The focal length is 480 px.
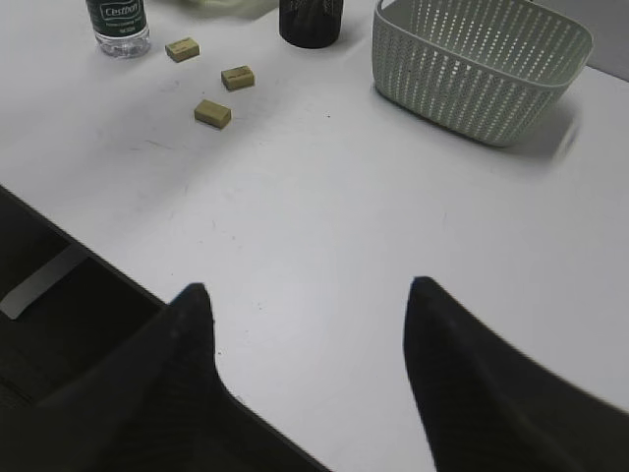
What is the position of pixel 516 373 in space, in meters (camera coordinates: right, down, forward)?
(0.033, 0.025, 0.079)

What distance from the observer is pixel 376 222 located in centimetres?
43.7

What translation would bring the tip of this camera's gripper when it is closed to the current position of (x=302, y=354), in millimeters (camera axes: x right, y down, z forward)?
(-10, 74, 233)

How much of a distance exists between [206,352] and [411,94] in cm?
46.0

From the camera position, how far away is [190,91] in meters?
0.530

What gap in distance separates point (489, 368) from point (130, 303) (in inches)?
46.28

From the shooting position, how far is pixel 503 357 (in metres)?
0.084

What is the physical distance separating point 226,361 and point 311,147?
0.235 metres

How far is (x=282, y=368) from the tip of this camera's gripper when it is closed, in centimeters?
24.2

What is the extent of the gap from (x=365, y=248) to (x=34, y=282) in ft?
3.355

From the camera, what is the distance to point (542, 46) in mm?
548

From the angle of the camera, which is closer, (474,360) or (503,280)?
(474,360)

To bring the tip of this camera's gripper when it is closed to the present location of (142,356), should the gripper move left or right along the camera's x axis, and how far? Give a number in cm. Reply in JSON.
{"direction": "left", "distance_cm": 2.9}

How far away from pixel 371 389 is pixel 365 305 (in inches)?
2.61

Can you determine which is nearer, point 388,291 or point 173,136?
point 388,291

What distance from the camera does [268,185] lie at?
454mm

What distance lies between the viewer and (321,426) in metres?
0.325

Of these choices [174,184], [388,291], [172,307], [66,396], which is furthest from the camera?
[174,184]

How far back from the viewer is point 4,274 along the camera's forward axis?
1154 mm

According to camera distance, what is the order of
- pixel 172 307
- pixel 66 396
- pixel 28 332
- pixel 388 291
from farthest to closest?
pixel 28 332 → pixel 388 291 → pixel 172 307 → pixel 66 396

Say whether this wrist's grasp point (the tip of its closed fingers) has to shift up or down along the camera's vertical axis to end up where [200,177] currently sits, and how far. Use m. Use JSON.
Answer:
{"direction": "up", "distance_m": 0.064}

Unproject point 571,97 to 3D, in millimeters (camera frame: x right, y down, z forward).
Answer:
(303, -144, 579)

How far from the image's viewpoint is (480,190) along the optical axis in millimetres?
473

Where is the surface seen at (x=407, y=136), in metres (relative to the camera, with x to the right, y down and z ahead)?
(0.096, -0.088, 0.514)

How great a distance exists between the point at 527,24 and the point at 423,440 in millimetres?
460

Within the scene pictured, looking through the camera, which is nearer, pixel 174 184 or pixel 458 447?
pixel 458 447

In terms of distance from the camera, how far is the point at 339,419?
32.9cm
